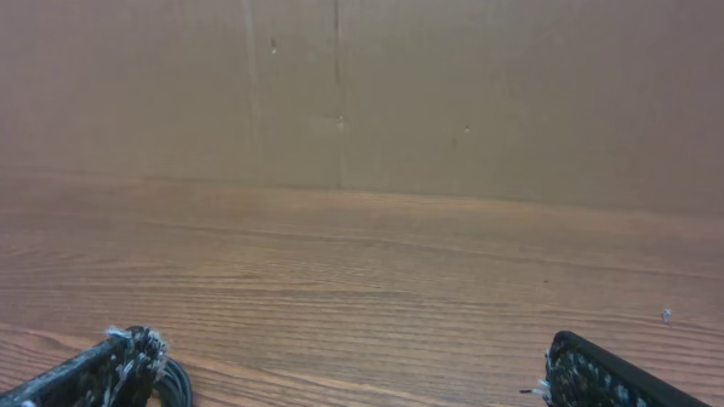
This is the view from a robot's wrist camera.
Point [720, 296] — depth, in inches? approx. 15.5 inches
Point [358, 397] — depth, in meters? approx. 0.295 meters
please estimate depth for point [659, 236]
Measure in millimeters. approx. 502 millimeters
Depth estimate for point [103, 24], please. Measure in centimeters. approx. 62.3 centimeters
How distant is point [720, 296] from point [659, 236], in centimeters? approx. 12.0 centimeters
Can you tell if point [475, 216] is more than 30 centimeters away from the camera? yes
